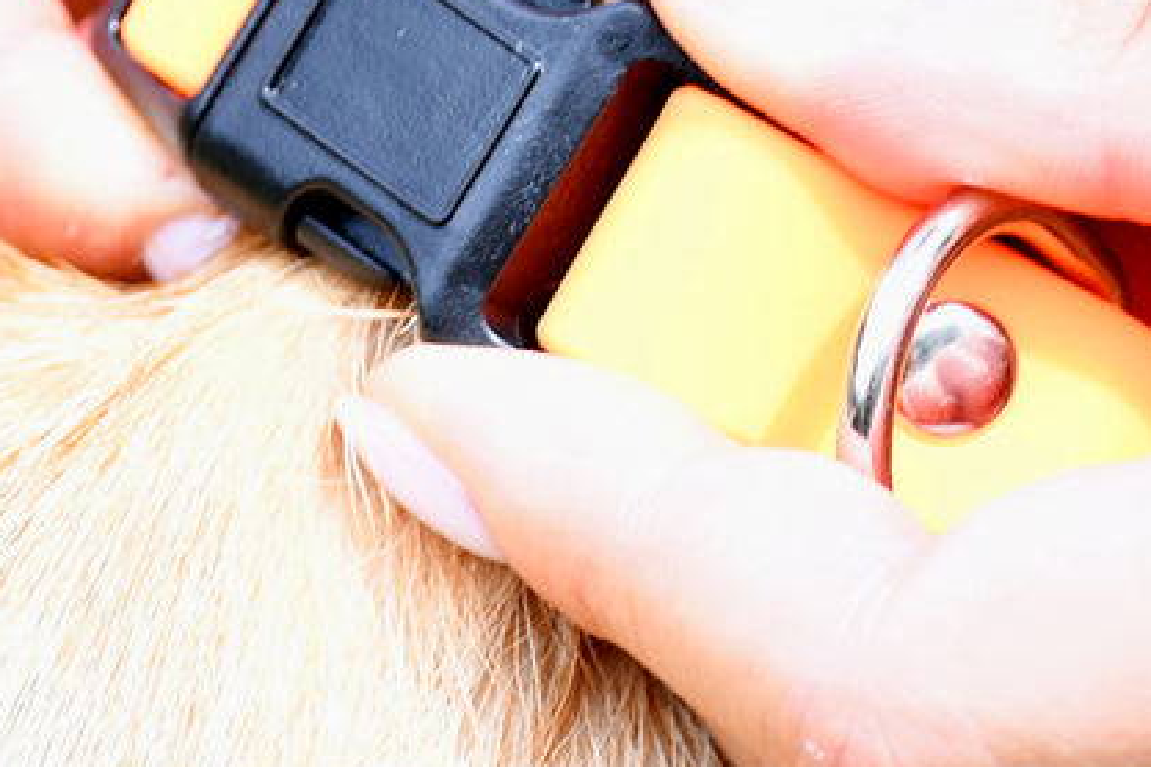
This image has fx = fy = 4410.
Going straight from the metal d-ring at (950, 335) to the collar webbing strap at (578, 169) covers 3.1 cm.
